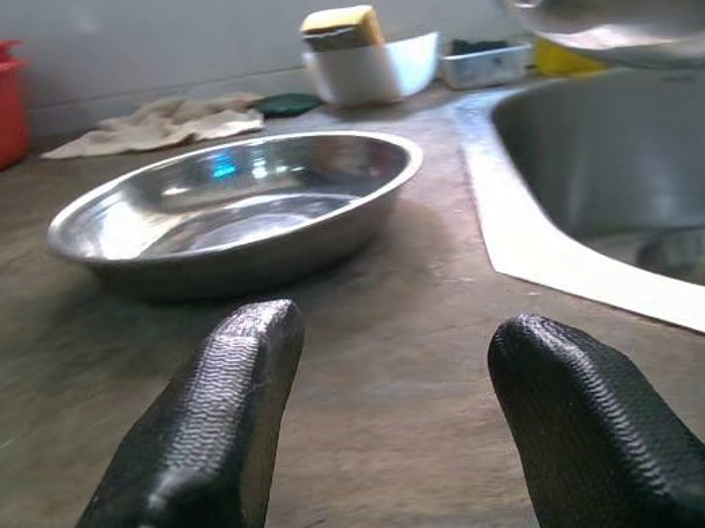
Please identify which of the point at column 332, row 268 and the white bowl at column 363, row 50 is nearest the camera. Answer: the point at column 332, row 268
